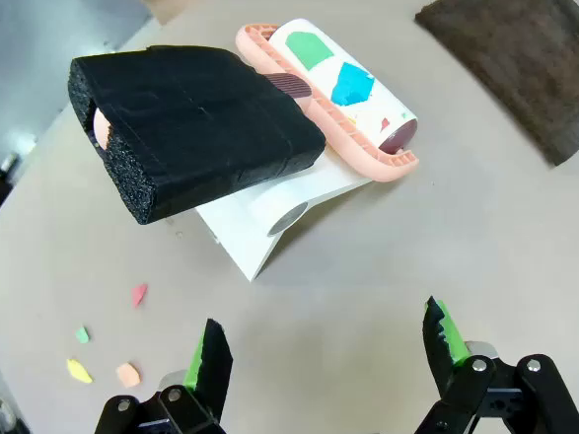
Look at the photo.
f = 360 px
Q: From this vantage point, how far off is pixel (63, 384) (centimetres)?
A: 26.4
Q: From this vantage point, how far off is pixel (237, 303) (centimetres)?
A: 24.4
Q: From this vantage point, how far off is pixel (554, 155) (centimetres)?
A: 20.6
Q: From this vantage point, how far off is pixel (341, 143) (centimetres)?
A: 16.6
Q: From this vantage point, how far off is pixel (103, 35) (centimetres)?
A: 104.8
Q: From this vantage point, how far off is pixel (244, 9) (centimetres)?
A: 28.0
